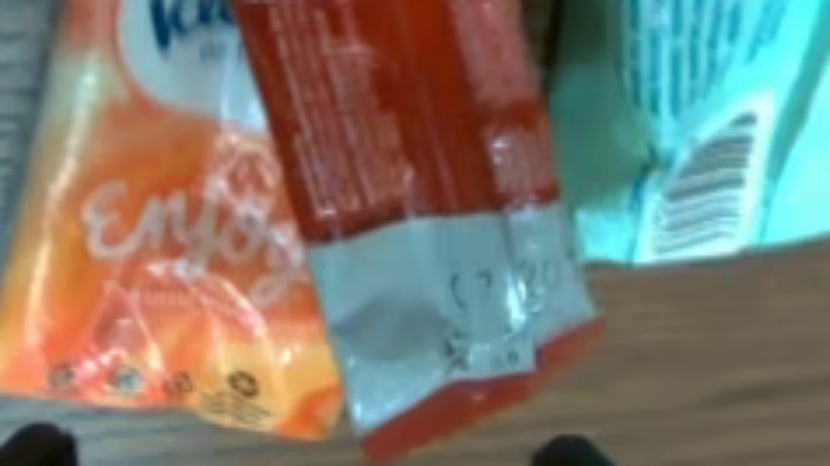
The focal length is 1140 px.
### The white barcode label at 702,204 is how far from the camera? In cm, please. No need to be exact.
15

